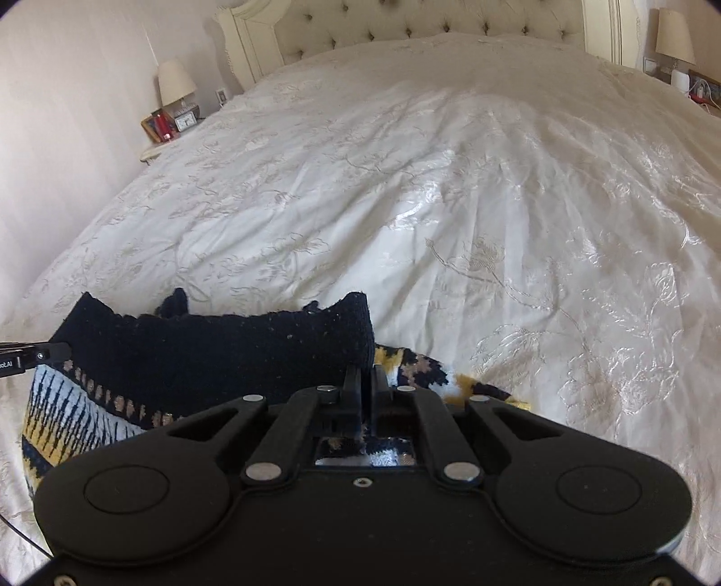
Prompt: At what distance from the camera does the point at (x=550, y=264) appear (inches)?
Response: Roughly 10.2 in

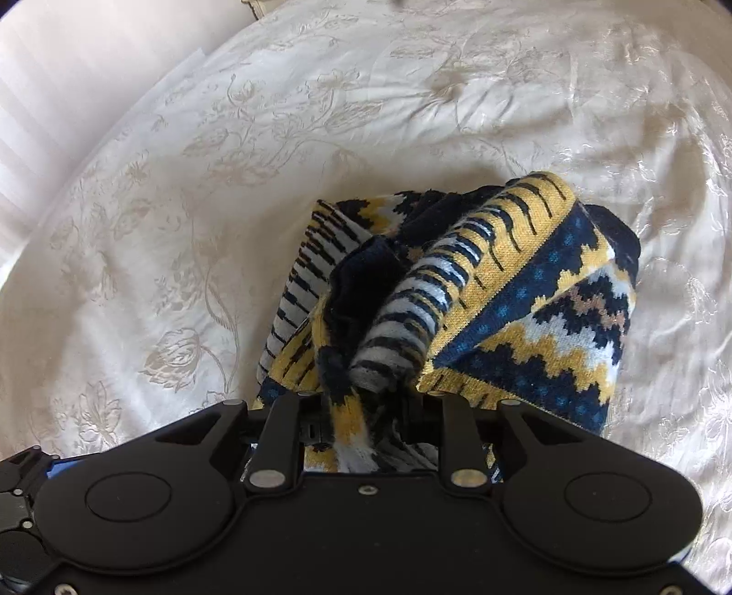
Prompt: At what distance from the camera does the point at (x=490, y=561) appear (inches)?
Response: Roughly 1.5 in

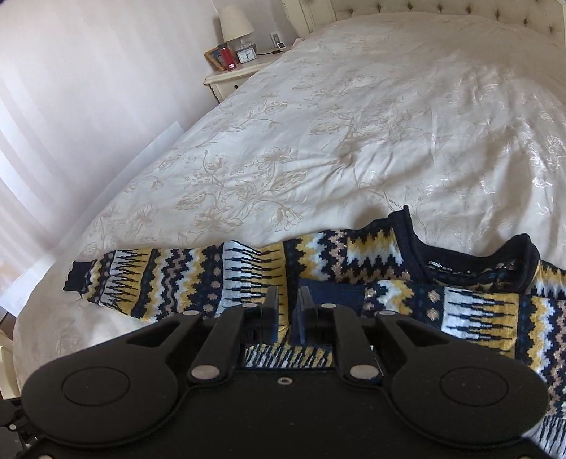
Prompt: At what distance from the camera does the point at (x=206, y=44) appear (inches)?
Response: Roughly 54.3 in

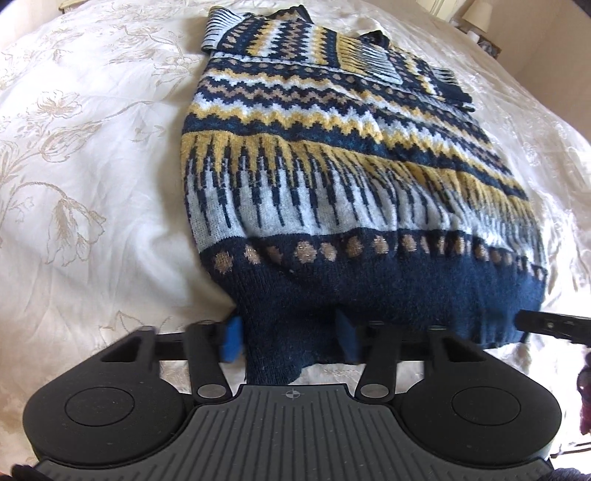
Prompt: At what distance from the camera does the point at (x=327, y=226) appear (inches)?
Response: Roughly 6.1 in

